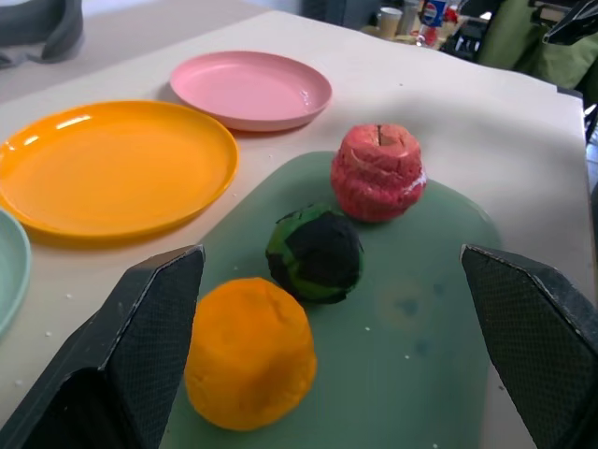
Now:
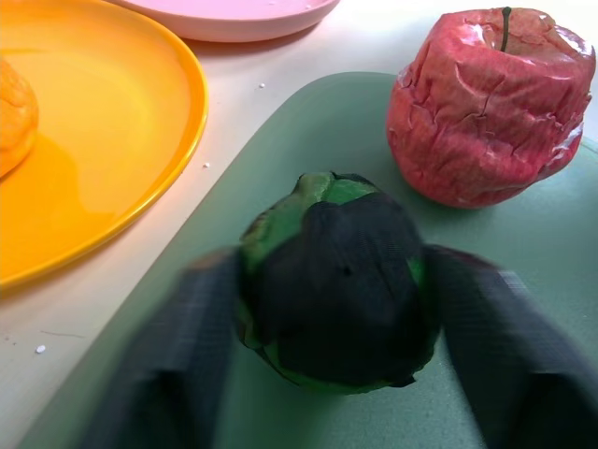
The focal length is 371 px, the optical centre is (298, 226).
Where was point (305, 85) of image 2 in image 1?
[295, 157]
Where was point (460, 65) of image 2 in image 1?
[353, 149]
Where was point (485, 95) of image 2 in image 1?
[364, 162]
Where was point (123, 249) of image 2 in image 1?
[190, 228]
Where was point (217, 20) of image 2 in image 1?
[247, 119]
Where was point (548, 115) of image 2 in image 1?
[393, 172]
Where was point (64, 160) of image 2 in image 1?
[161, 186]
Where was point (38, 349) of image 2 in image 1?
hidden
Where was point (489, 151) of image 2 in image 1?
[368, 187]
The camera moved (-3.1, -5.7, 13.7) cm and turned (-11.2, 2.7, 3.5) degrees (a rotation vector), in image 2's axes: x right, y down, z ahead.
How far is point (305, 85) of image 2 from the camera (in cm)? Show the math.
In image 1: (295, 157)
Lens distortion: small
With the camera's turn undone = (295, 157) rotated by (11.2, -2.7, -3.5) degrees = (270, 79)
Parallax in x = 270 - 305 = -35 px
Pixels from centre = 270 - 298 = -28 px
Depth = (focal length * move right - pixels from centre * move ahead) / parallax = (371 * (-3.1) - (-28) * 13.7) / (-35) = (-1150.1 - (-383.6)) / (-35) = -766.5 / (-35) = 21.9 cm
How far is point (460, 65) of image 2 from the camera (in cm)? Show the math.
In image 1: (353, 149)
Lens distortion: small
With the camera's turn undone = (353, 149) rotated by (11.2, -2.7, -3.5) degrees = (331, 67)
Parallax in x = 331 - 460 = -129 px
Pixels from centre = 331 - 298 = 33 px
Depth = (focal length * move right - pixels from centre * move ahead) / parallax = (371 * (-3.1) - 33 * 13.7) / (-129) = (-1150.1 - 452.1) / (-129) = -1602.2 / (-129) = 12.4 cm
